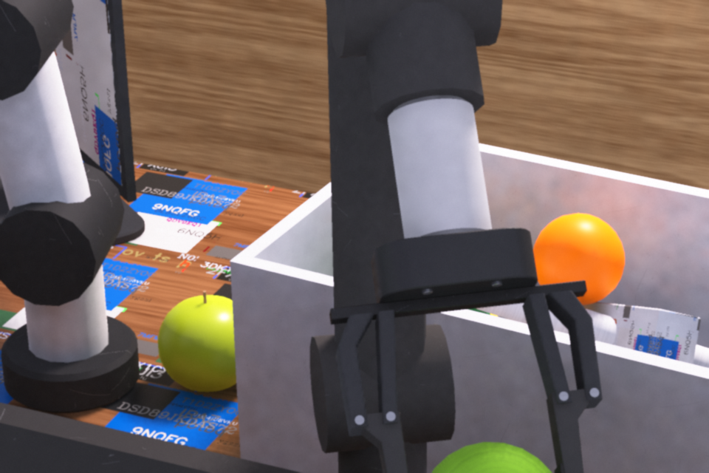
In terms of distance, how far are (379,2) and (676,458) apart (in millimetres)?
468

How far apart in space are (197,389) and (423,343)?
15.52 inches

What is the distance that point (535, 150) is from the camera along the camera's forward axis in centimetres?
223.6

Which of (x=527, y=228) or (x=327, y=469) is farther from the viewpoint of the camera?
(x=527, y=228)

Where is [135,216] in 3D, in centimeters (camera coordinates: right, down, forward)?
(-20.1, -1.9, 191.6)

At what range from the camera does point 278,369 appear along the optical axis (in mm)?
1507

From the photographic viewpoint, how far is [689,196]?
157.0 cm

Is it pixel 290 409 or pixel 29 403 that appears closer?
pixel 290 409

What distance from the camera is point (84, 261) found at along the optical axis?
1.57 meters

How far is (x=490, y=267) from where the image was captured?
1.00 m

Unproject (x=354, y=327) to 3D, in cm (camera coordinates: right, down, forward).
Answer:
(0.0, 4.3, 100.4)

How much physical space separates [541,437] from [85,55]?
51.9 cm

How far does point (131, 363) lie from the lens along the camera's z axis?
1648 mm

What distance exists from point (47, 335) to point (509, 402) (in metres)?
0.40

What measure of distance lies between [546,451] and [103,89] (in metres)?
0.49

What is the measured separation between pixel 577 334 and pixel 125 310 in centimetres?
82.5

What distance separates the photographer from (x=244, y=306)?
1498mm

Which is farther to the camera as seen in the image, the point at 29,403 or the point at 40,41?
the point at 29,403

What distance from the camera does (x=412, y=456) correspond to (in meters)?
1.31

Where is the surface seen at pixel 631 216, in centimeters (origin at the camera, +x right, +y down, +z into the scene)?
(21.3, -1.6, 160.2)

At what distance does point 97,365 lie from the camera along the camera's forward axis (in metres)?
1.63
